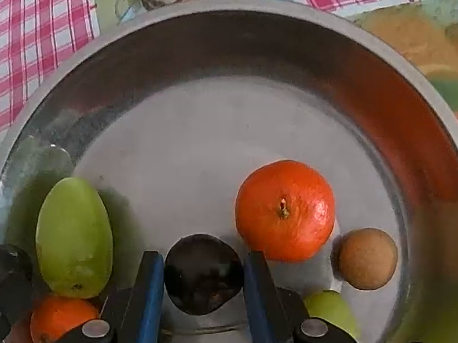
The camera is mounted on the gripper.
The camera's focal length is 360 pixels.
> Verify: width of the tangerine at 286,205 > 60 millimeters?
no
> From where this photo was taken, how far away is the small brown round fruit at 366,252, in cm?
approx. 12.5 centimeters
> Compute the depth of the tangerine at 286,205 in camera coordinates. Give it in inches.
approx. 4.8 inches
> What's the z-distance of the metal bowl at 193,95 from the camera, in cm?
approx. 17.2 centimeters
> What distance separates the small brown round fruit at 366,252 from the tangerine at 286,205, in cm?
approx. 4.0 centimeters
